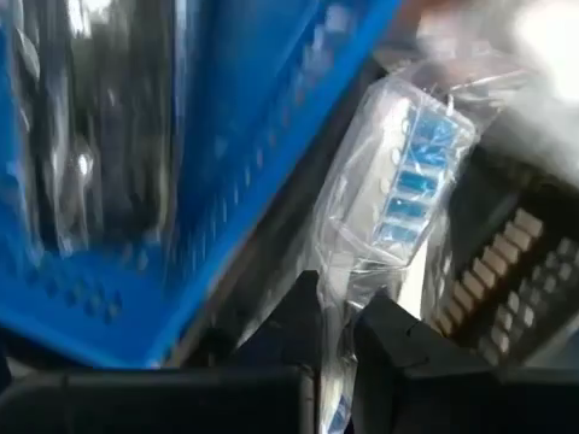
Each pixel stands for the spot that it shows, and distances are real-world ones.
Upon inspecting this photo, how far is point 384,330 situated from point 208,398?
0.043m

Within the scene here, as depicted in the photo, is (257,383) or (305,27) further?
(305,27)

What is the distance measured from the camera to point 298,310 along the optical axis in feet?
0.256

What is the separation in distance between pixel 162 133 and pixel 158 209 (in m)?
0.029

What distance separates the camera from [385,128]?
0.290 feet

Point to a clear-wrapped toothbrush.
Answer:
(399, 198)

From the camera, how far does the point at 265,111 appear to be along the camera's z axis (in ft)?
0.463

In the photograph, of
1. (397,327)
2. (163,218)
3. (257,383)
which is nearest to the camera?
(257,383)

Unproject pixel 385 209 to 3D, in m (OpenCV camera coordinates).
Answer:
(0.022, -0.002, 0.090)

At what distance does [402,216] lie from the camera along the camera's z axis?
0.296 ft

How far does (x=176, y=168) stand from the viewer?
14.5 centimetres

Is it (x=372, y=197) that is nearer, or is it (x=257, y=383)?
(x=257, y=383)

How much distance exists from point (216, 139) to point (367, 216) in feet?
0.274

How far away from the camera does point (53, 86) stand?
4.86 inches

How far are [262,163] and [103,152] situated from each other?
58mm

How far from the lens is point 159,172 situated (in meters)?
0.143

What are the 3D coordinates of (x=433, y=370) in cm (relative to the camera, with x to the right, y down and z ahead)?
(2.0, 2.2, 5.4)

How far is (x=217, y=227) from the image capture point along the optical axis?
0.431ft
